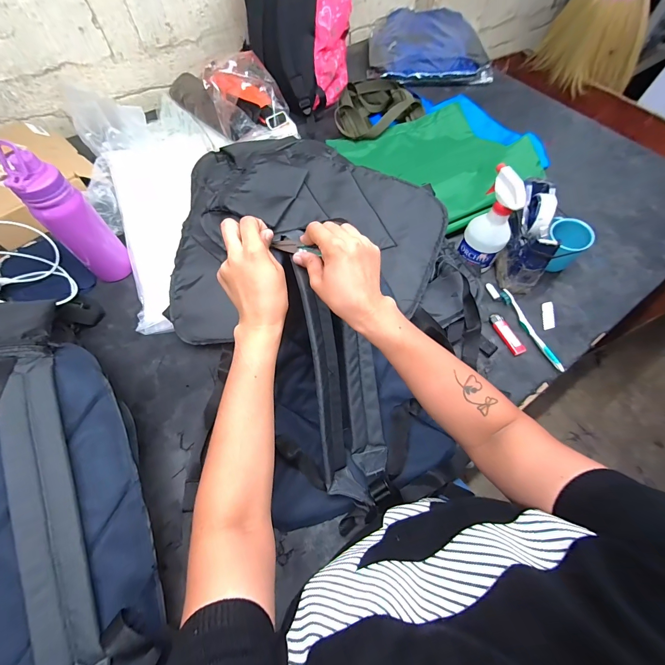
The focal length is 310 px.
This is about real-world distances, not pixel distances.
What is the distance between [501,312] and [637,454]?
1255mm

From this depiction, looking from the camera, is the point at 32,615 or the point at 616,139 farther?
the point at 616,139

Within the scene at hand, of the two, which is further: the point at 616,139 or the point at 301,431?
the point at 616,139

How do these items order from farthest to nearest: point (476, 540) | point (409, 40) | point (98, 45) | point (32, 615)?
point (409, 40) > point (98, 45) > point (32, 615) > point (476, 540)

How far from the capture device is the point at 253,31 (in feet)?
2.551

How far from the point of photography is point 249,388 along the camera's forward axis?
0.312 meters

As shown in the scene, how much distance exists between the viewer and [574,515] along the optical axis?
226 millimetres

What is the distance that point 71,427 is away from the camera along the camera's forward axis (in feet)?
1.307

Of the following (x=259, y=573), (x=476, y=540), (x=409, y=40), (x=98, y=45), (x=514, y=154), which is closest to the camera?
(x=476, y=540)

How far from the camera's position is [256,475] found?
0.296 meters

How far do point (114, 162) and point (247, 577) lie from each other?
915 millimetres

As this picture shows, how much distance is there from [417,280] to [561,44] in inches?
61.98

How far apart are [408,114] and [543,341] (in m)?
0.674

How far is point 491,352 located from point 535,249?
195 mm

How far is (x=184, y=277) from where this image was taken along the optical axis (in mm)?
559

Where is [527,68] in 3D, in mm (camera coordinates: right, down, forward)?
(894, -1209, 1408)

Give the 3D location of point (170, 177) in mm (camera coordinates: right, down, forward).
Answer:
(-394, -376, 745)

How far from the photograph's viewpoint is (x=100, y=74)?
0.818m

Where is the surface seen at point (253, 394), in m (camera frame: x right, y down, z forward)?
(-0.080, 0.063, 0.313)

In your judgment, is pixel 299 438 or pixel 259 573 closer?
pixel 259 573

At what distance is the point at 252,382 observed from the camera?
31.4cm

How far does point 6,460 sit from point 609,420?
1.826 metres

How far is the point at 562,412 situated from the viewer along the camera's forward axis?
1.308 meters
